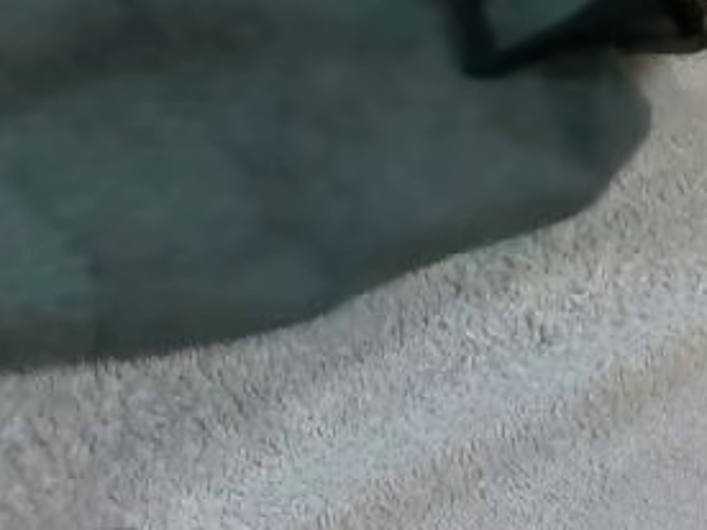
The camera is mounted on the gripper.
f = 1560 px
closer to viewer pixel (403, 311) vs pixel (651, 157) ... pixel (403, 311)
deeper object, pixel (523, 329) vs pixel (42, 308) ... pixel (523, 329)
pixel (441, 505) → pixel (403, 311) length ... 5.6 centimetres
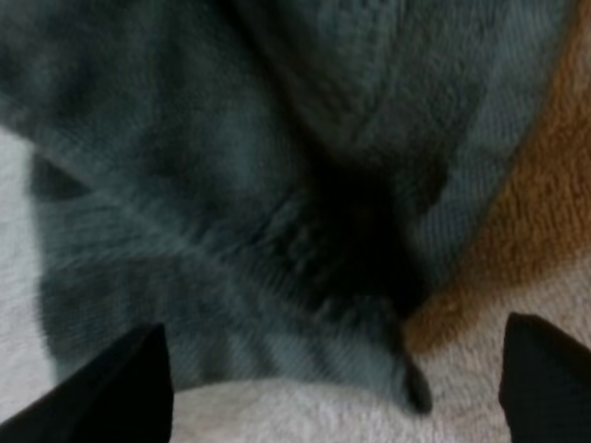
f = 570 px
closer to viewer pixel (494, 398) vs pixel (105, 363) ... pixel (105, 363)
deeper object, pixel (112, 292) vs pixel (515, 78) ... pixel (112, 292)
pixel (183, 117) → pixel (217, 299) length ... 5.6 centimetres
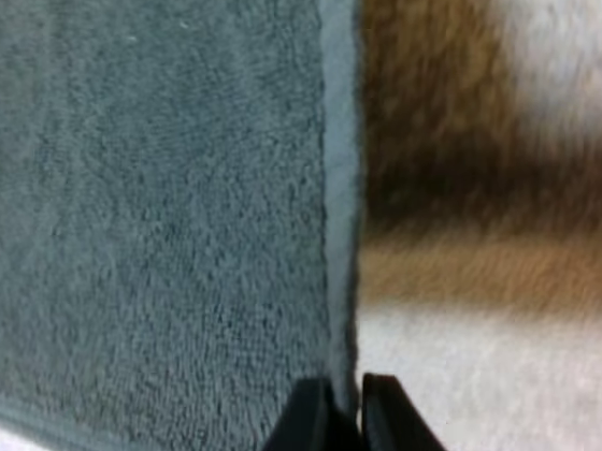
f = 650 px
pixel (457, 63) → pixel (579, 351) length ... 8.3 centimetres
